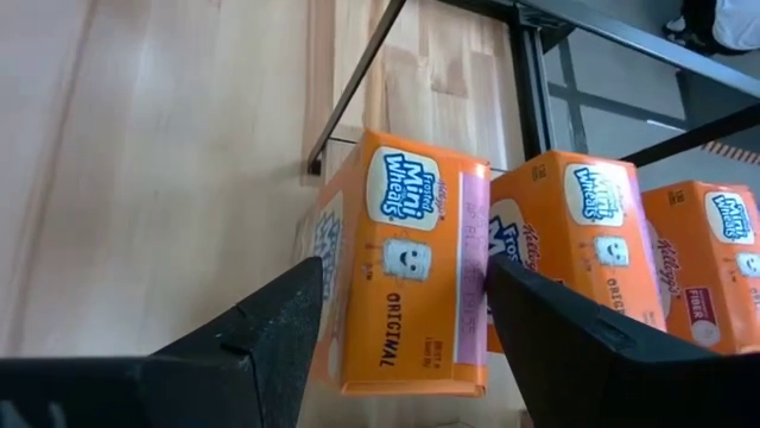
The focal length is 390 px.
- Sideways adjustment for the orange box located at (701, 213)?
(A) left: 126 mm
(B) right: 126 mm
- B
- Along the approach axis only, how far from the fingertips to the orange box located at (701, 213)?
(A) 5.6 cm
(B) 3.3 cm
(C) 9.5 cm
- A
